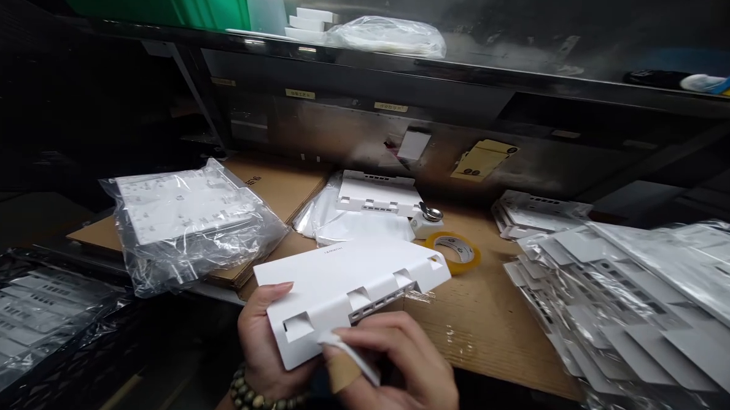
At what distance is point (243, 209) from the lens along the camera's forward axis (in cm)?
30.6

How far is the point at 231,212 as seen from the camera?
299 mm

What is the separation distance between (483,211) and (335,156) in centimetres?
54.0

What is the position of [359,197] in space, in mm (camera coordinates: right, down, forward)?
(-17, -26, 501)

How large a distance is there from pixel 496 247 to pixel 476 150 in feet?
1.07

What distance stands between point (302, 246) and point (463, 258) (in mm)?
360

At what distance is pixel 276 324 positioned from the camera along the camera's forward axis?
0.15 m

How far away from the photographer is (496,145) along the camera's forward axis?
485 mm

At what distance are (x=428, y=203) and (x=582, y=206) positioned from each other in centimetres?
40.3

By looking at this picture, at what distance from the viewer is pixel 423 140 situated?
48.6 centimetres

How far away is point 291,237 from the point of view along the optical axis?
0.42 meters

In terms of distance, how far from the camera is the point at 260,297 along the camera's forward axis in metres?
0.17

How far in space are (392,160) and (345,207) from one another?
0.738ft

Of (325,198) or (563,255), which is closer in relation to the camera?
(563,255)

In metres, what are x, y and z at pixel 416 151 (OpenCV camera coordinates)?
(0.133, -0.183, 0.514)

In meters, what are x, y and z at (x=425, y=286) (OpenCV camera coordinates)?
(0.074, 0.136, 0.242)

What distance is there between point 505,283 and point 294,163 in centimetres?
71.5

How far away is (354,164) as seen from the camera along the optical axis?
2.342ft

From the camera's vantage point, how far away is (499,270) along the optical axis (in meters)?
0.45
